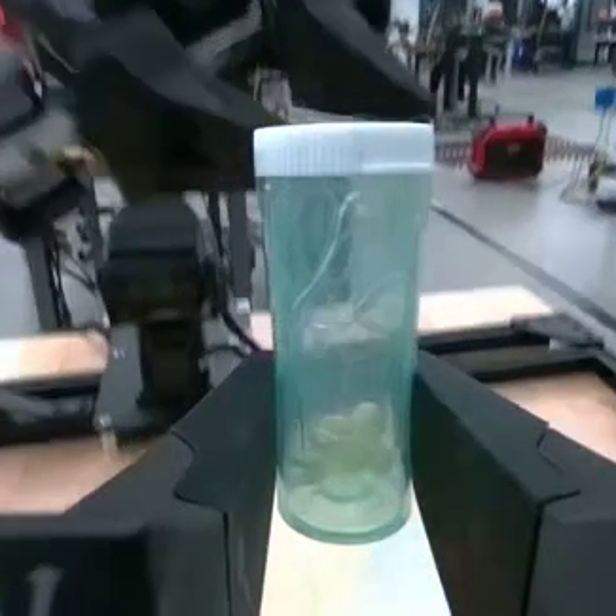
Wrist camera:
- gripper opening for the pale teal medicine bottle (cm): 2.1
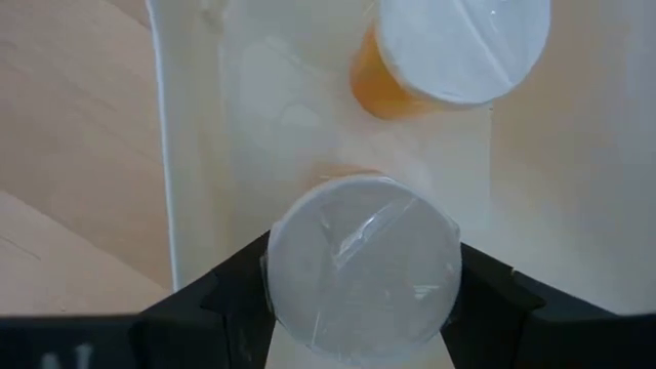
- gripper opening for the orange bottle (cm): 4.5
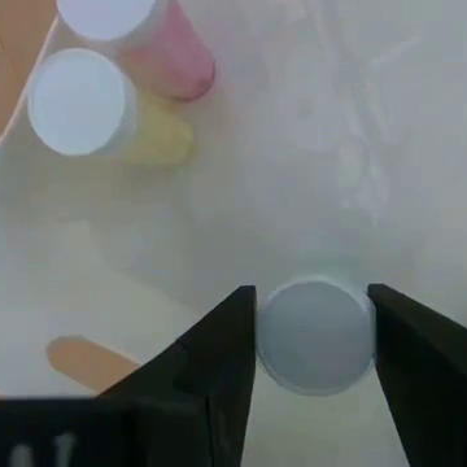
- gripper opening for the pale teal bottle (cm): 2.6
